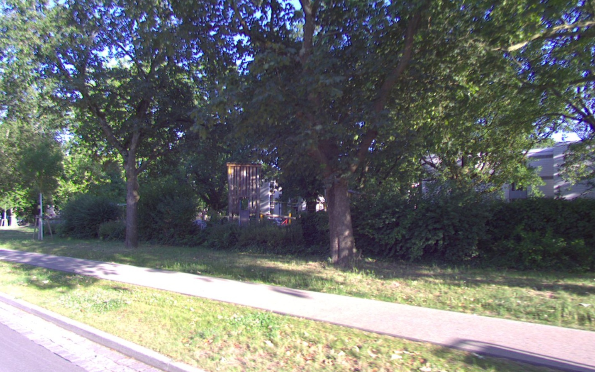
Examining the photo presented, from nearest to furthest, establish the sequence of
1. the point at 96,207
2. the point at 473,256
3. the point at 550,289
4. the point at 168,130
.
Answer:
the point at 550,289, the point at 473,256, the point at 168,130, the point at 96,207

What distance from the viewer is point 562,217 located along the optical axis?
917cm

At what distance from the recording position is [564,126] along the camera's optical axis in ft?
139

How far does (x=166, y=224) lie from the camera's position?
1684cm

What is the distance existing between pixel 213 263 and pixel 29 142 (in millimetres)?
22025

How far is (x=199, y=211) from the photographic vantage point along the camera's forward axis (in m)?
16.8

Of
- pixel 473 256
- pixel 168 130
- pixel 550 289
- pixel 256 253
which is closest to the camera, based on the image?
pixel 550 289

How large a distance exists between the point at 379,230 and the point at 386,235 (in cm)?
26

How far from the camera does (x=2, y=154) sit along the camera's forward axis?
2745 cm

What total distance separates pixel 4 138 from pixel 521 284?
109 feet

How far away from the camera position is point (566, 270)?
818 cm

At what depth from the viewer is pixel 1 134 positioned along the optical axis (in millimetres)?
28936

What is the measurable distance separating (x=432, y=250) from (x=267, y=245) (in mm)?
5320

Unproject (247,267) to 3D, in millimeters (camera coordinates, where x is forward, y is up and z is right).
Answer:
(9954, -1937, -1222)

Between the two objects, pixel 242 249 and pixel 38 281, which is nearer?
pixel 38 281

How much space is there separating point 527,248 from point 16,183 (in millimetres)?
30115

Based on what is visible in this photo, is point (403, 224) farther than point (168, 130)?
No

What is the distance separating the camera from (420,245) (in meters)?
9.72

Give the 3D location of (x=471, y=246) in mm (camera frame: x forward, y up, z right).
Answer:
(9161, -1288, 3809)

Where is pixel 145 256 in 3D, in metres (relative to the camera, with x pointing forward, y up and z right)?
(13.12, -2.22, -4.94)

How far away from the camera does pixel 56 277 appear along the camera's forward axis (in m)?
9.49

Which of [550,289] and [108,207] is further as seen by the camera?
[108,207]

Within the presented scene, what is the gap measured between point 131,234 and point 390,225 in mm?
10387
